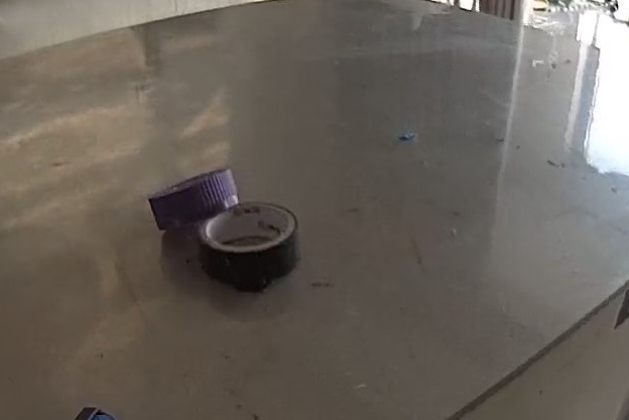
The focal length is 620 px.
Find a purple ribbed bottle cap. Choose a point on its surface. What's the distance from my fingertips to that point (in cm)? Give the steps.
Where the fingertips would meet: pixel (368, 409), depth ≈ 13.1 cm
Purple ribbed bottle cap: pixel (196, 198), depth ≈ 29.8 cm
Ahead = object depth - fingertip depth = 29.8 - 13.1 = 16.7 cm
Right of the fingertips ≈ -8.5 cm
Down from the fingertips ≈ -5.9 cm
Straight-line distance = √(ahead² + right² + down²) = √(16.7² + (-8.5)² + (-5.9)²) = 19.6 cm
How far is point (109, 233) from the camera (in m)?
0.320
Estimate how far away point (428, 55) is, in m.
0.622
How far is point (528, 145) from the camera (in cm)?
43.3
